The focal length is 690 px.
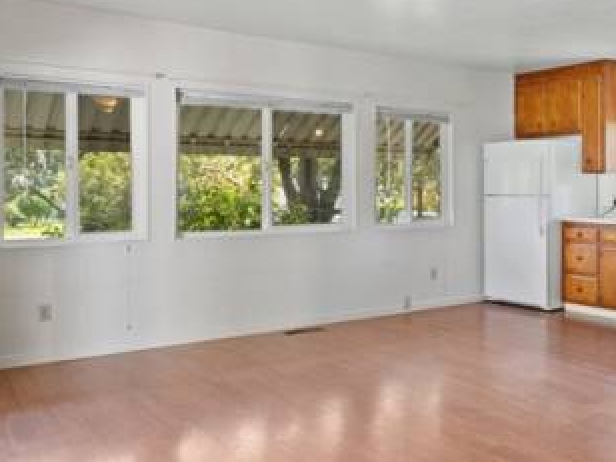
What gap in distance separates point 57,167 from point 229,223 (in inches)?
51.3

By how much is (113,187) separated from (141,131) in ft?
1.50

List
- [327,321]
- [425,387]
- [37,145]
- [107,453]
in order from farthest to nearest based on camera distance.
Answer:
[327,321] → [37,145] → [425,387] → [107,453]

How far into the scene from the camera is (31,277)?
17.5 ft

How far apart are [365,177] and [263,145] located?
1.00 meters

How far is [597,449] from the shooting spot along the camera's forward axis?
10.1 feet

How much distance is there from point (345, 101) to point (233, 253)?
5.46 ft

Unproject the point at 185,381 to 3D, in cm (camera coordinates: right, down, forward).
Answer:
(-70, 91, 474)

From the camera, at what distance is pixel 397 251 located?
264 inches

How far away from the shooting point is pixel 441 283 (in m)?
6.97

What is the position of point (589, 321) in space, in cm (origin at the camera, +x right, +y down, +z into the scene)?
(254, 83, 597)

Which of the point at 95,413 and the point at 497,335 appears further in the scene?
the point at 497,335

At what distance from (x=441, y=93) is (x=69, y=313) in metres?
3.76

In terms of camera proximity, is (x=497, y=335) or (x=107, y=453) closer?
(x=107, y=453)

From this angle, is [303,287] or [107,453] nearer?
[107,453]

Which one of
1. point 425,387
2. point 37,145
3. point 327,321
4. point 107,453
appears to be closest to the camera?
point 107,453

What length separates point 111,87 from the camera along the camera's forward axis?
546cm

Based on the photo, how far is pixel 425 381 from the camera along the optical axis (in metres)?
4.39

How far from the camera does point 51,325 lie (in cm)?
539

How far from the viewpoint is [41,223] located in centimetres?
540

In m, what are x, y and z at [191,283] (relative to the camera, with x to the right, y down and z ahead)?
(-0.83, 0.38, 5.82)

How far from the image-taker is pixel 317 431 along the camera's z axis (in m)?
3.66

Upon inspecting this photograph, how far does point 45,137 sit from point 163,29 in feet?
3.73
